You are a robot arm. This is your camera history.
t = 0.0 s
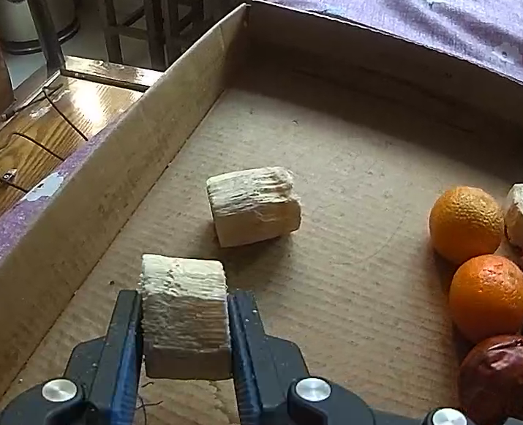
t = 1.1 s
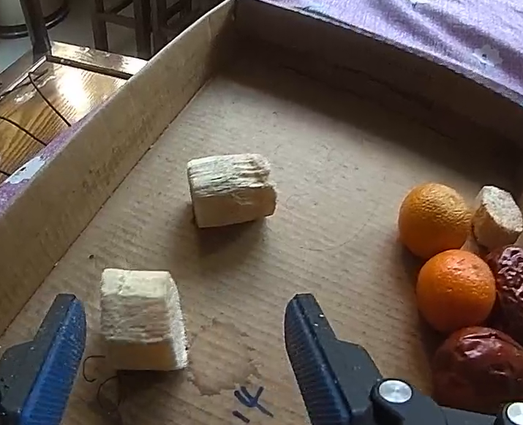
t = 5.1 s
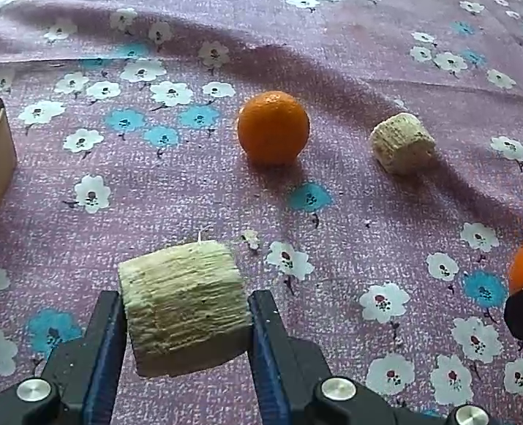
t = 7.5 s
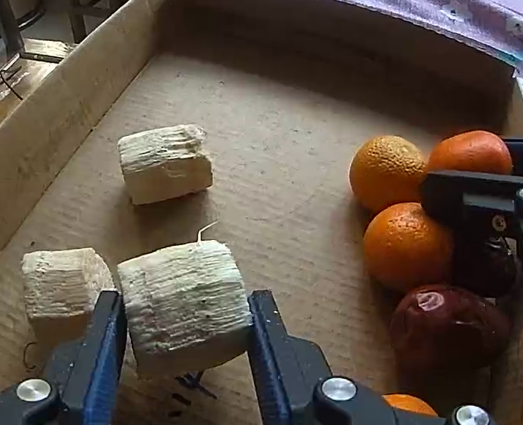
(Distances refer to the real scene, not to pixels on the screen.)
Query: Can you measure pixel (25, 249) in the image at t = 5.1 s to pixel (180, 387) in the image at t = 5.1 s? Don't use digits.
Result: ten centimetres
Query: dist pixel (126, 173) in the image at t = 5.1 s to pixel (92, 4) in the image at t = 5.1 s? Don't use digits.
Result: seventeen centimetres
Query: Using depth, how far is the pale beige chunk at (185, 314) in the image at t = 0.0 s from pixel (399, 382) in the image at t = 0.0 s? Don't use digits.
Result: nine centimetres
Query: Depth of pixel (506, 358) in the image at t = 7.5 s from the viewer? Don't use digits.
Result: fifteen centimetres
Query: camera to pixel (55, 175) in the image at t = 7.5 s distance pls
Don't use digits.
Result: eighteen centimetres
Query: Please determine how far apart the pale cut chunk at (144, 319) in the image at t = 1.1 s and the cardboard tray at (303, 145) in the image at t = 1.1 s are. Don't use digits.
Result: thirteen centimetres
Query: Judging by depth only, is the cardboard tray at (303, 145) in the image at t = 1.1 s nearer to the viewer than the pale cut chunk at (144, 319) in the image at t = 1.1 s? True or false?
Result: false
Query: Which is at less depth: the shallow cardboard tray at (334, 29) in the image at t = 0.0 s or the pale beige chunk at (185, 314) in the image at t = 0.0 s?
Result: the pale beige chunk
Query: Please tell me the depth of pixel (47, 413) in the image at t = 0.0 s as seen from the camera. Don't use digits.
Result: seven centimetres
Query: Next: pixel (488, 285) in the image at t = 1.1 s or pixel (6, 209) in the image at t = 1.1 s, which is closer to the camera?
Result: pixel (6, 209) in the image at t = 1.1 s
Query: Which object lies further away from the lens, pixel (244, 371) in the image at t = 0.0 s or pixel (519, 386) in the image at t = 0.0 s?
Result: pixel (519, 386) in the image at t = 0.0 s
